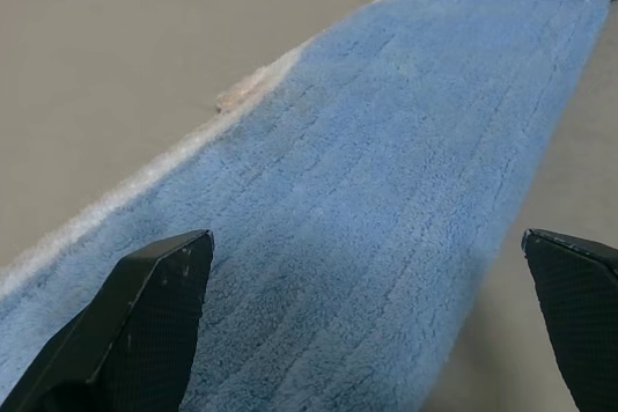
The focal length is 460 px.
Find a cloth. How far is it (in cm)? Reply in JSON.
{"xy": [396, 161], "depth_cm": 13.2}
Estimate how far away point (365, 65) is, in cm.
16.0
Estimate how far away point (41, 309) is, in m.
0.10
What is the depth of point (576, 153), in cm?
17.2
